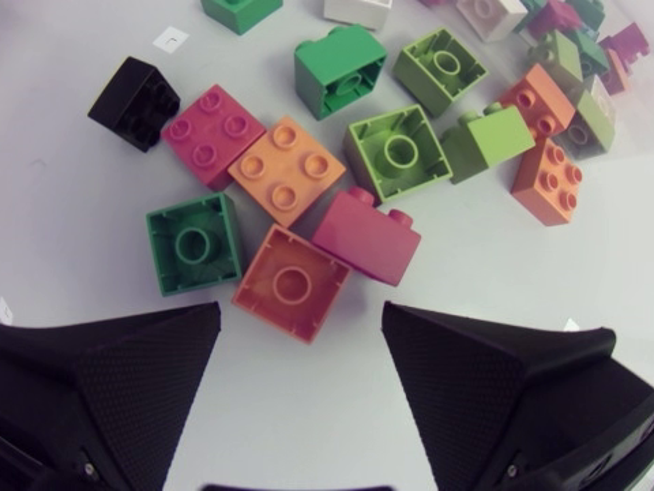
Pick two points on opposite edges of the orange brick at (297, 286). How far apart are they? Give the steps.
Physical size ~ 3.1 cm
Endpoints: (252, 263), (332, 305)
Size in the image = sqrt((332 - 252)**2 + (305 - 263)**2) = 90 px
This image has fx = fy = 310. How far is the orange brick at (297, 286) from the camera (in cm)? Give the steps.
Depth = focal length * physical size / size in the image = 310 * 3.1 / 90 = 10.7 cm
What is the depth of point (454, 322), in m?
0.071
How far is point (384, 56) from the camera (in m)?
0.104
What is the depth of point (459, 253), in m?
0.127
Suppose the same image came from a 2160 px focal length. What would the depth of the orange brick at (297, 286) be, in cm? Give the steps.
Depth = focal length * physical size / size in the image = 2160 * 3.1 / 90 = 74.4 cm
